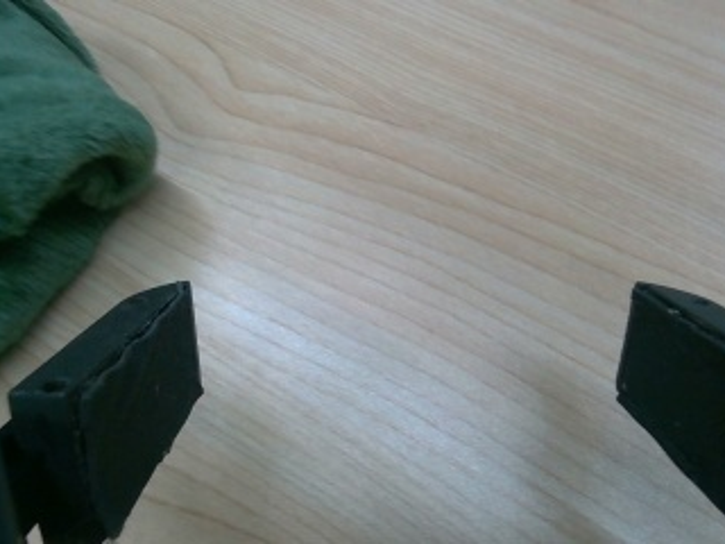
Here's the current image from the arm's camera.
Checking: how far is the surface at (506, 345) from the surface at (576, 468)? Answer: around 0.031 metres
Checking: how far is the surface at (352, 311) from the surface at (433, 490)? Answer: around 0.046 metres
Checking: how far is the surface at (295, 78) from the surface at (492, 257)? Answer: around 0.092 metres
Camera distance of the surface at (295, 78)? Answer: around 0.169 metres
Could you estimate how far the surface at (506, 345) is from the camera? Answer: around 0.122 metres
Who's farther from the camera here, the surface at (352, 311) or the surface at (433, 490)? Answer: the surface at (352, 311)
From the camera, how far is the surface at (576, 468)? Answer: around 0.108 metres
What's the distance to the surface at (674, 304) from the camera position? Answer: around 0.077 metres
